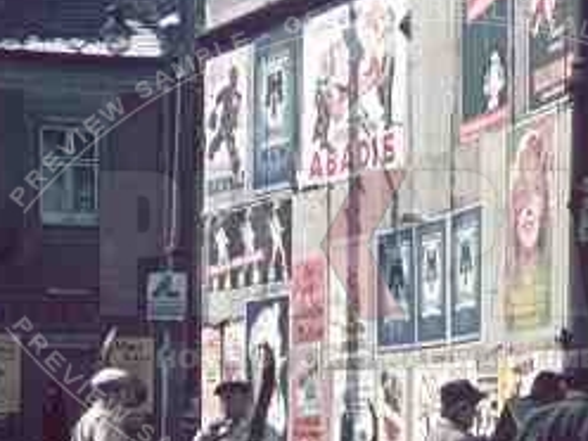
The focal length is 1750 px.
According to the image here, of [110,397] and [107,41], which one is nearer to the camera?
[110,397]

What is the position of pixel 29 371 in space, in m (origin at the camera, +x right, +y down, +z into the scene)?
(-4.76, 2.72, 31.94)

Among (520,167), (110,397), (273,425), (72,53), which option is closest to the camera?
(110,397)

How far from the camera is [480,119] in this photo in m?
16.6

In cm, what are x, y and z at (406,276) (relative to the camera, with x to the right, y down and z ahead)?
(116, 57, 1802)

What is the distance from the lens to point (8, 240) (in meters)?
32.1

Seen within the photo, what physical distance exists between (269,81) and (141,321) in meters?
12.3

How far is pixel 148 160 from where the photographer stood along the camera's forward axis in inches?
1321

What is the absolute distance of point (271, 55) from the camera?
2146 centimetres

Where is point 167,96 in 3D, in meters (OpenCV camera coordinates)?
(-2.13, -2.10, 29.95)

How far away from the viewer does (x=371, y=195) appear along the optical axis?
19118 mm

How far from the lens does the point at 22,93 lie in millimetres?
32828

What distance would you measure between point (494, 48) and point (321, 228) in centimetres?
422

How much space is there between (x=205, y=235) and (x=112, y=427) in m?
13.6

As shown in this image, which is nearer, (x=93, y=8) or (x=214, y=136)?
(x=214, y=136)

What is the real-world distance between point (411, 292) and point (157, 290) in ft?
8.40

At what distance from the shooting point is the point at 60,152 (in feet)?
113

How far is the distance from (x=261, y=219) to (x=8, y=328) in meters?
11.9

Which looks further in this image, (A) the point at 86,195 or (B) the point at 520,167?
(A) the point at 86,195

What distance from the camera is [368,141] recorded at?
1944 cm

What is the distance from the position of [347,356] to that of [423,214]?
2297mm

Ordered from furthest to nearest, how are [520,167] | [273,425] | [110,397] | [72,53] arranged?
1. [72,53]
2. [273,425]
3. [520,167]
4. [110,397]

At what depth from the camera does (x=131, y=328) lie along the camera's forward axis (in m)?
33.1
